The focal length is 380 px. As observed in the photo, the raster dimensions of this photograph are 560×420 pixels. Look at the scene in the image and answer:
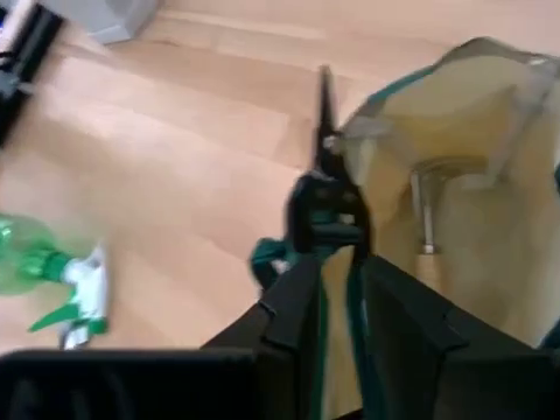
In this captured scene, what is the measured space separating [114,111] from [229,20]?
7.29 inches

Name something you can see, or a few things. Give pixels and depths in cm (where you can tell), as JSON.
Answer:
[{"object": "open gardening bag", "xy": [498, 210]}, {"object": "spray bottle", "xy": [8, 253], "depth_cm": 41.0}, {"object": "pruning shears", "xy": [326, 175]}]

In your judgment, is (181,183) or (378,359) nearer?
(378,359)

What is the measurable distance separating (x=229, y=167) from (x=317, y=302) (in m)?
0.297

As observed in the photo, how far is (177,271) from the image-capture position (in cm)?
37.1

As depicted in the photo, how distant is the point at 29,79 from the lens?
2.028 ft

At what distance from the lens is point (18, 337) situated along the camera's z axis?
0.460 m

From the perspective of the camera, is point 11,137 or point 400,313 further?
point 11,137

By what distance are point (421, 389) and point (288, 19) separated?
400 millimetres

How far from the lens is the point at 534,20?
27.0 centimetres

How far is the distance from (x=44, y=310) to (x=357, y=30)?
0.453 m

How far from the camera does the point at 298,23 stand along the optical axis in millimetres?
385

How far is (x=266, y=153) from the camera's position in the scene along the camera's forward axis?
358 mm

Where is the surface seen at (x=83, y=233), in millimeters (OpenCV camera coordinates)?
(-226, 28, 455)

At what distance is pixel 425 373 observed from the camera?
0.215 ft

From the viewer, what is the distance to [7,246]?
41.1 cm

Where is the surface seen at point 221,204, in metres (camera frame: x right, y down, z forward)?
(-0.055, -0.005, 0.368)

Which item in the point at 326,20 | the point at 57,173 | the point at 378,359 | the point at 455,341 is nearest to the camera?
the point at 455,341
